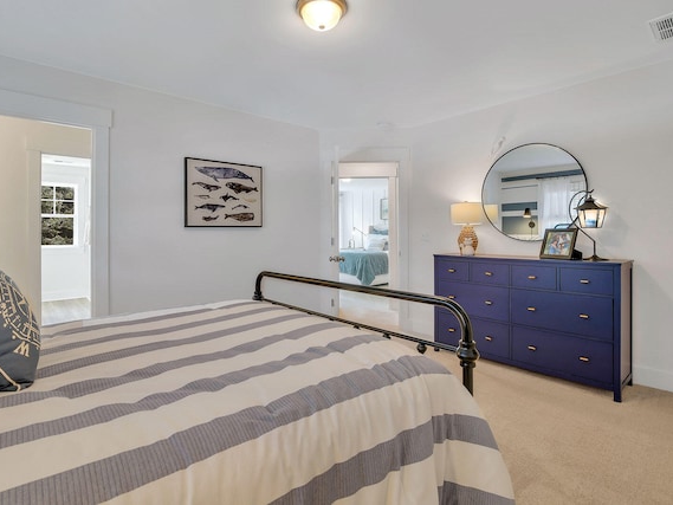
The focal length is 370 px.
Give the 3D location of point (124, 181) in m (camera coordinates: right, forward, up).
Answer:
(-1.73, 2.93, 0.58)

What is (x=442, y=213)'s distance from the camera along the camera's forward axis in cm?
400

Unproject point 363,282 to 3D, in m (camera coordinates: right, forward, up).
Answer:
(0.49, 6.64, -0.54)

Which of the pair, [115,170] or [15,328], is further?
[115,170]

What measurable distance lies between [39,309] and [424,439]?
465 centimetres

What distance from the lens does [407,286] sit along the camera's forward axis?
13.9 ft

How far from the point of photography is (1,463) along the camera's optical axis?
2.08ft

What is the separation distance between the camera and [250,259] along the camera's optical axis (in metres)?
3.69

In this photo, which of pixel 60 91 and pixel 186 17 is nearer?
pixel 186 17

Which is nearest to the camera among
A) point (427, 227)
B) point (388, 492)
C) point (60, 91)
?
point (388, 492)

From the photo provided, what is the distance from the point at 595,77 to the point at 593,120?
0.32 m

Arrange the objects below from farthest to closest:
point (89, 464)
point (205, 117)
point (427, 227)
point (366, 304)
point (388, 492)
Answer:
1. point (366, 304)
2. point (427, 227)
3. point (205, 117)
4. point (388, 492)
5. point (89, 464)

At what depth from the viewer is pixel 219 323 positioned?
1.64m

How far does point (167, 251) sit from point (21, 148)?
86.9 inches

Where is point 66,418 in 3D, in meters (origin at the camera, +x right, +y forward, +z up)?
(-0.59, 0.79, -0.36)

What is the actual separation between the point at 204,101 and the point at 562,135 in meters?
3.16

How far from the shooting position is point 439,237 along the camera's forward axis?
4.01 meters

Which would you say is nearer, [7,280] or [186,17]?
[7,280]

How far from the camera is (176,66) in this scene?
8.74ft

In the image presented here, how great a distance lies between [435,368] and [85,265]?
7.03m

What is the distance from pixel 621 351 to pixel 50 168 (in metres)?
7.91

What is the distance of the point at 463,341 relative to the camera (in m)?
1.33

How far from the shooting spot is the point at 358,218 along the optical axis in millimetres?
8946
